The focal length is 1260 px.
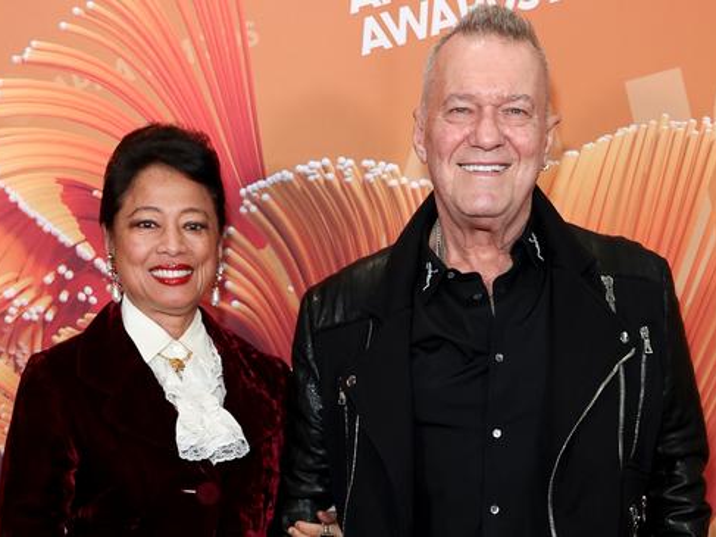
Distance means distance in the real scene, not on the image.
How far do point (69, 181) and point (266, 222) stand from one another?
53 centimetres

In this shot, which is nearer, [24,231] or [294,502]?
[294,502]

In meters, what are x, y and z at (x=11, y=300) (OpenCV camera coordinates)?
(-0.90, 0.08, 3.26)

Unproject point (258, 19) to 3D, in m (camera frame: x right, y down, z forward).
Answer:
(-0.26, -0.63, 3.23)

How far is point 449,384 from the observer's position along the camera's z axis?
2.29 metres

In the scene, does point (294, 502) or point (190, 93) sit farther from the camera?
point (190, 93)

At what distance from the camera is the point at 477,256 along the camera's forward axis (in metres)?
2.43

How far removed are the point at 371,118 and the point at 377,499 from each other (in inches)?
46.5

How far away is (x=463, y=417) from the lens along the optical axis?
226 cm

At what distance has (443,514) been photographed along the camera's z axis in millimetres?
2254

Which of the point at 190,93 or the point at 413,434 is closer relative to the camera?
the point at 413,434

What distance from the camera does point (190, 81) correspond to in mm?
3256

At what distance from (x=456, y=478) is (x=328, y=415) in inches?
13.5

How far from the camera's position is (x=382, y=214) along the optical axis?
3185 mm

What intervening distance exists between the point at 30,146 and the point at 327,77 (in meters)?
0.80

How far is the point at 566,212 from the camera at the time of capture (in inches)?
121

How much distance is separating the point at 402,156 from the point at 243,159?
41 cm

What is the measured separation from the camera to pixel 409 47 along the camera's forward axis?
3.16 metres

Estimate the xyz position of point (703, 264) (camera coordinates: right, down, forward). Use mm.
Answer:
(811, -10, 2978)

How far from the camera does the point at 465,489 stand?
2237 millimetres

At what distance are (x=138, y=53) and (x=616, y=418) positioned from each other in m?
1.65
